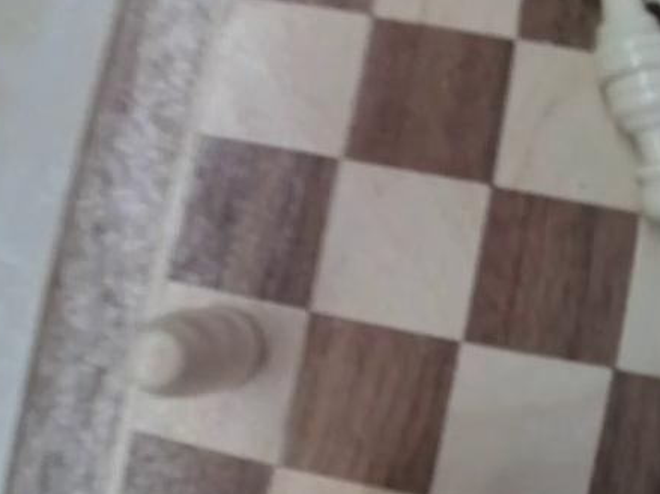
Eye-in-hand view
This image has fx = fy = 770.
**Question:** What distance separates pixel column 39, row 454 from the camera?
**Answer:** 0.150 m, roughly.

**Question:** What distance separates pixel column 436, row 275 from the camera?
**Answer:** 0.147 m, roughly.

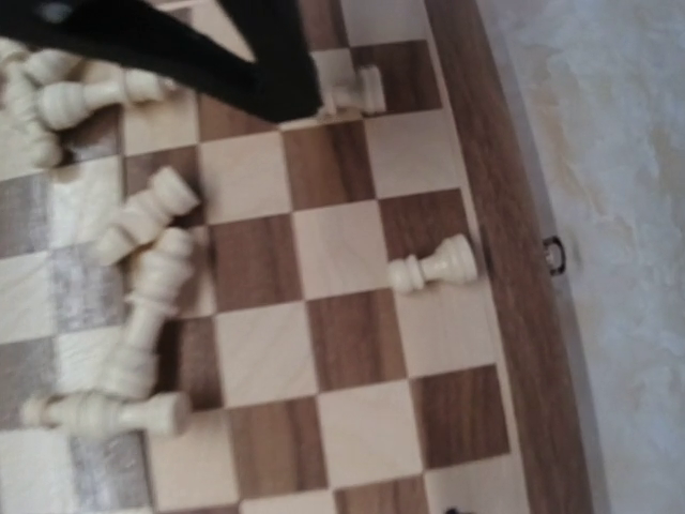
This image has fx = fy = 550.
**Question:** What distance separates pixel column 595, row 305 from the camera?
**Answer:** 0.204 m, roughly.

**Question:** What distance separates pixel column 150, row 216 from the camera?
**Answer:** 0.170 m, roughly.

